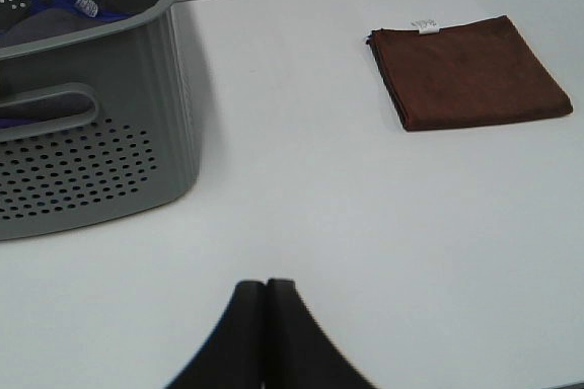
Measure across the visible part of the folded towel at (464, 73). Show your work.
Physical size ≈ 17.1 cm
Endpoints: (384, 82), (544, 66)
Size in pixels = √((544 − 384)² + (82 − 66)²) = 161 px
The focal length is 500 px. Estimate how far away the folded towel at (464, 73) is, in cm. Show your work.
Depth = focal length × physical size / size in pixels = 500 × 17.1 / 161 = 53.1 cm
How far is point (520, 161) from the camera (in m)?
0.47
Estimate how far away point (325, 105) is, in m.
0.54
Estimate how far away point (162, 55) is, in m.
0.34
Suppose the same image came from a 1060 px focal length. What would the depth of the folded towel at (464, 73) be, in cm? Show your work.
Depth = focal length × physical size / size in pixels = 1060 × 17.1 / 161 = 112.6 cm
